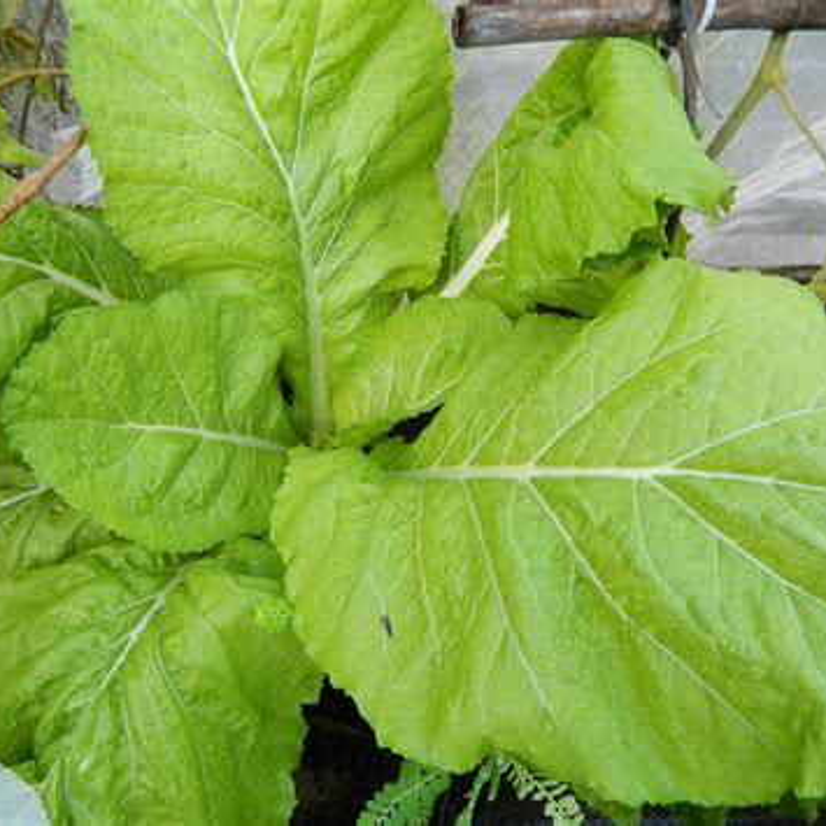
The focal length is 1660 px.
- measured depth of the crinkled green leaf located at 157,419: 110.7 cm
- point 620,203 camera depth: 94.9 cm
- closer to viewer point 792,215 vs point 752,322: point 752,322
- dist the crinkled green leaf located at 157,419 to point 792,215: 58.7 cm
